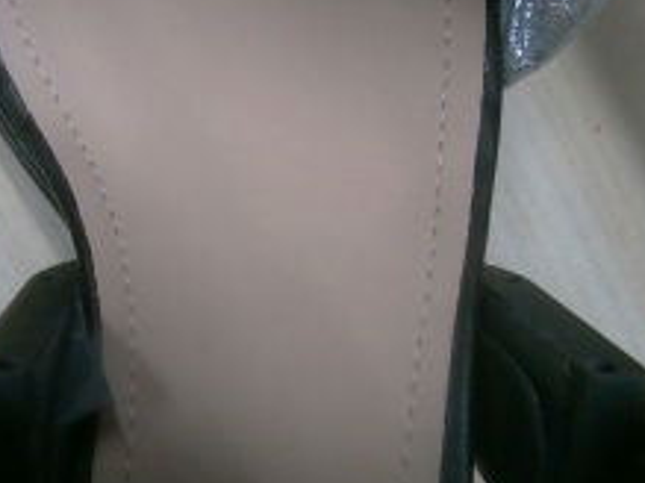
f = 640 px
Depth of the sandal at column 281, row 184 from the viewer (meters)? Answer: 0.084m.
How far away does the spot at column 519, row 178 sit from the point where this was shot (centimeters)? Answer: 12.8cm.
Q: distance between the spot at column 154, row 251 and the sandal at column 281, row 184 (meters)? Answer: 0.019m.
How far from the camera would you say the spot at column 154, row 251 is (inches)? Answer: 3.2in.
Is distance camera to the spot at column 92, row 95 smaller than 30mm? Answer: Nope.
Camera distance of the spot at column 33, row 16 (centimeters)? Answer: 8.1cm.
